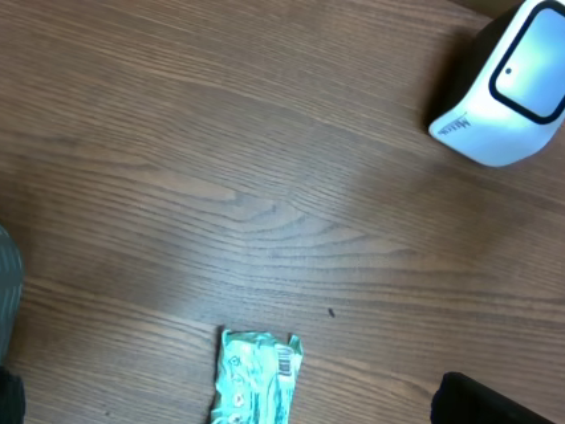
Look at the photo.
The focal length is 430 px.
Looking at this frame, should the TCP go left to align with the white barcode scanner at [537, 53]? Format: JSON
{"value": false}
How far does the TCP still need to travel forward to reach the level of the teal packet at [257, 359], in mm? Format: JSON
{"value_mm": 217}
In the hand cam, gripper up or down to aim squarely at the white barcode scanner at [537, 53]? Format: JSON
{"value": "up"}
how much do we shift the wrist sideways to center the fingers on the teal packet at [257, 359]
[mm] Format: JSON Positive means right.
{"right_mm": 30}
